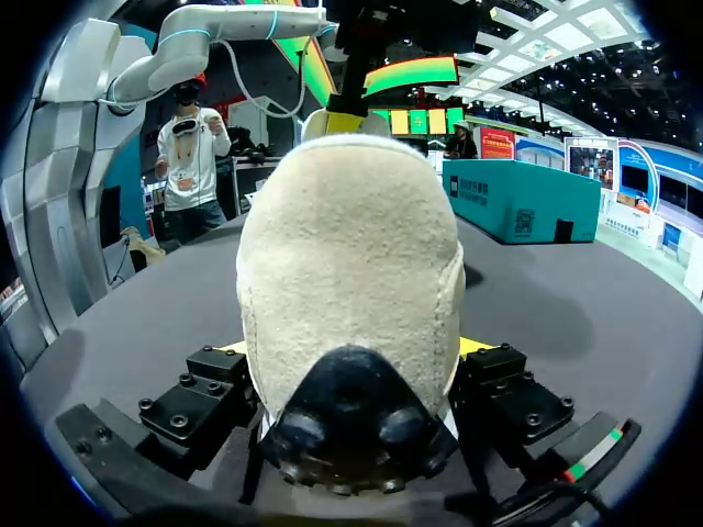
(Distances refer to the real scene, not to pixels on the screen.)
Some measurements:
Give an estimate of the distance between the point at x=264, y=86 and the point at x=357, y=309.
=> The point at x=357, y=309 lies at a distance from the point at x=264, y=86 of about 5.7m.
I want to know how far the point at x=188, y=206 is from the point at x=263, y=227.
=> The point at x=263, y=227 lies at a distance from the point at x=188, y=206 of about 1.4m.
Say the depth of the point at x=188, y=206.
=> In this image, the depth of the point at x=188, y=206 is roughly 1.1m.
